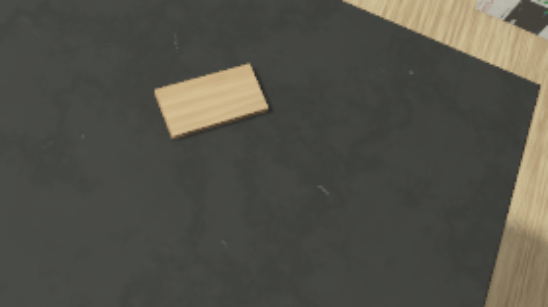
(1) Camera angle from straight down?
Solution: roughly 25°
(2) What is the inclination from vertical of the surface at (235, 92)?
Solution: roughly 90°
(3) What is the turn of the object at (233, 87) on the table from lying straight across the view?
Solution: roughly 22°
